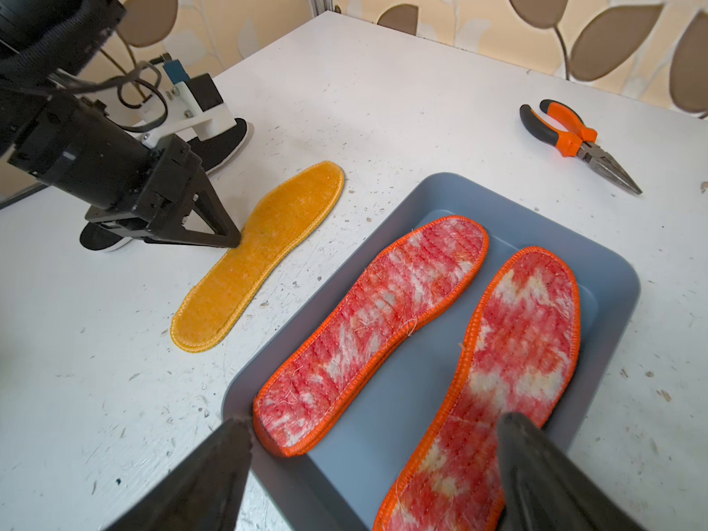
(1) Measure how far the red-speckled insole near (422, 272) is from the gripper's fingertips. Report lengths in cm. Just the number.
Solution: 17.7
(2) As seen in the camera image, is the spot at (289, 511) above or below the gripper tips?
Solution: below
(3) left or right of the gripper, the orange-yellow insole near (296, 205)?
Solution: left
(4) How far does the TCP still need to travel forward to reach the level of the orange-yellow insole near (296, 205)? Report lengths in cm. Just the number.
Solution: 27.0
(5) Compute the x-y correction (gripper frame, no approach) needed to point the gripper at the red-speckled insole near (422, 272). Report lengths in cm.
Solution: 4.5 right / 3.4 down
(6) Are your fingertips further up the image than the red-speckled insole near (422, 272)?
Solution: no
